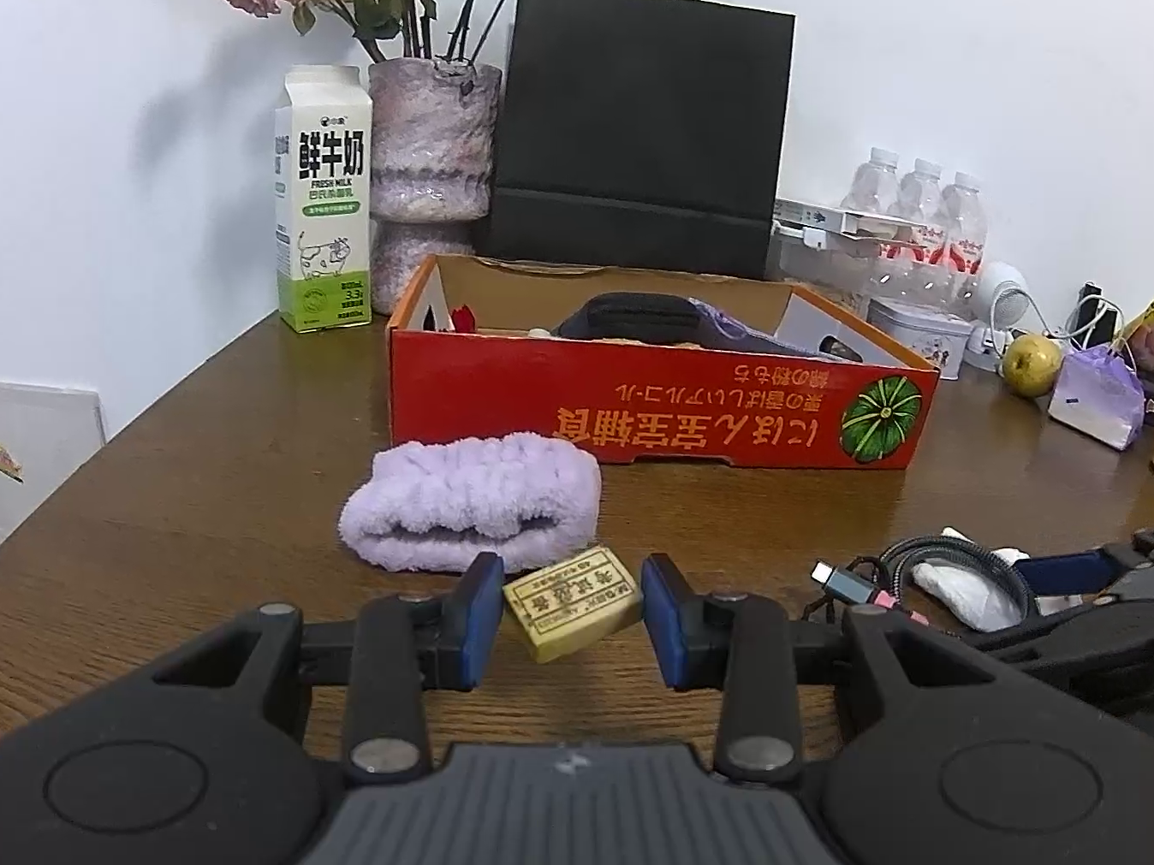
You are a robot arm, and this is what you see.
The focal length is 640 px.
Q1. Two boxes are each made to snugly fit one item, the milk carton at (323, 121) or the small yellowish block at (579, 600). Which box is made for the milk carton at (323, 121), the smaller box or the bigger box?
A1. the bigger box

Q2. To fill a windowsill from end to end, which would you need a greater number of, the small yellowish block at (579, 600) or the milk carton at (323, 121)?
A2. the small yellowish block

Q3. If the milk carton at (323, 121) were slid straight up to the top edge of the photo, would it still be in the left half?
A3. yes

